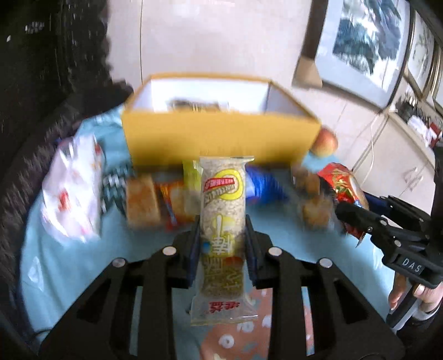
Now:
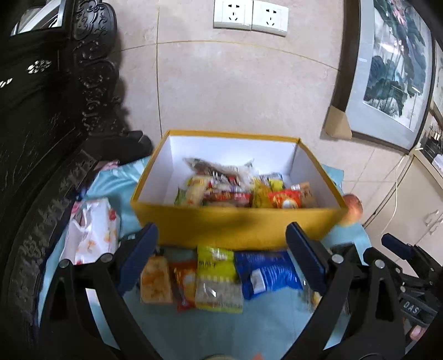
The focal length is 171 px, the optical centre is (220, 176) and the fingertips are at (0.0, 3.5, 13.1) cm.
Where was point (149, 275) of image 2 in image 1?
[135, 195]
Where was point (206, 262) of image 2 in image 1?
[192, 174]
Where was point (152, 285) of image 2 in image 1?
[139, 205]
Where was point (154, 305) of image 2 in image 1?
[142, 228]
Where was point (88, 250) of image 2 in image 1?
[73, 179]
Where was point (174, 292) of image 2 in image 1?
[161, 210]
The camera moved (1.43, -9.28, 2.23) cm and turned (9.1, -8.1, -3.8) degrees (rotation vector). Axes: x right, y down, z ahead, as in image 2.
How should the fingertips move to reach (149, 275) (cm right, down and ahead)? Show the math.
Same point in image 1: (135, 195)
Lens distortion: too large to triangulate
Depth by eye ≈ 20.6 cm
Right of the camera ≈ -10.6 cm
Down from the camera ≈ 14.7 cm
From the fingertips = (right, down, depth) − fingertips = (-10.6, 14.7, 20.6) − (0.0, 3.5, 13.1) = (-10.6, 11.2, 7.5) cm
If I closed now, would that point be between the fingertips? no
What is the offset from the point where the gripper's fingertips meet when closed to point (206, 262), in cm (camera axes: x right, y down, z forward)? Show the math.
Same point in image 1: (192, 174)
Lens distortion: too large to triangulate
Depth by eye ≈ 23.1 cm
Right of the camera ≈ -2.2 cm
Down from the camera ≈ 12.8 cm
From the fingertips = (right, down, depth) − fingertips = (-2.2, 12.8, 23.1) − (0.0, 3.5, 13.1) = (-2.2, 9.3, 10.0) cm
If I closed now, would that point be between the fingertips? no
